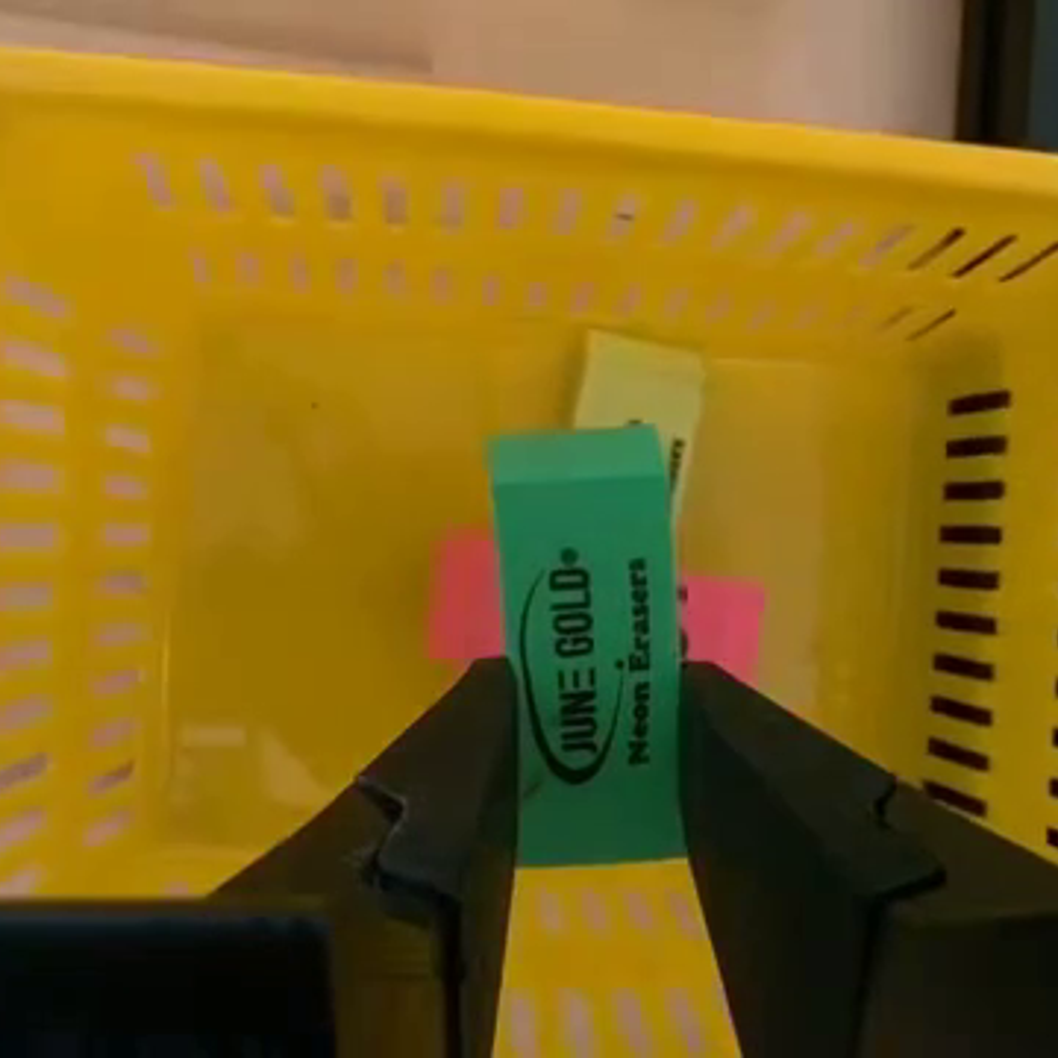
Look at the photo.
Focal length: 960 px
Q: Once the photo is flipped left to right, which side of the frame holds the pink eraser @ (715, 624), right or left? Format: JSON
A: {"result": "left"}
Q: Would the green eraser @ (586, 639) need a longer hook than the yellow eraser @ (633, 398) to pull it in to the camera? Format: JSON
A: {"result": "no"}
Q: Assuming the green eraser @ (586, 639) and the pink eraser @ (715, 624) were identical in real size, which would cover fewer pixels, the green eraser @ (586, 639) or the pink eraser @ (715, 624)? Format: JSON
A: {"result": "the pink eraser"}
